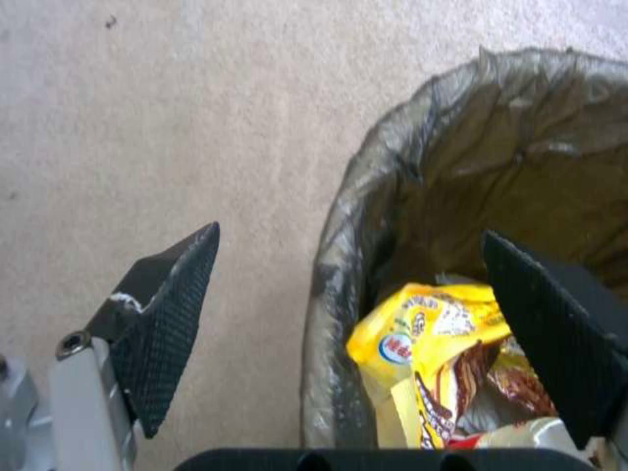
how about point (82, 65), is it farther than 30 inches from the camera
=> No
how about point (383, 52), is it farther than 13 inches from the camera
=> Yes
how about point (150, 36), is it farther than 10 inches from the camera
=> Yes
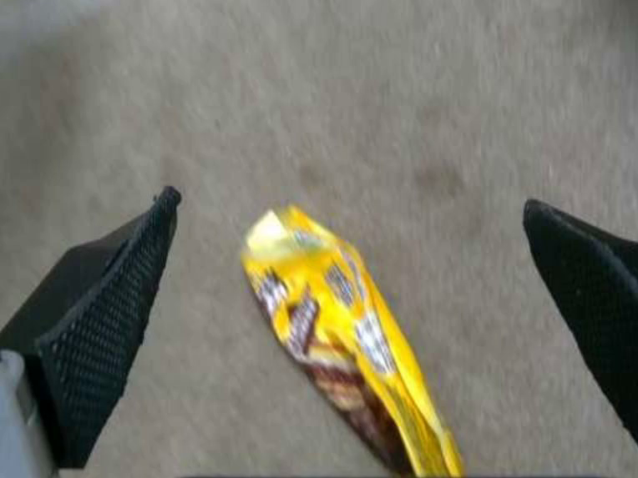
how about the yellow wrapper near (338, 328), is it farther than 22 inches from the camera
=> No
how about point (106, 196), is it farther than 5 inches from the camera
=> Yes
how about point (372, 93), is it farther than 30 inches from the camera
=> No
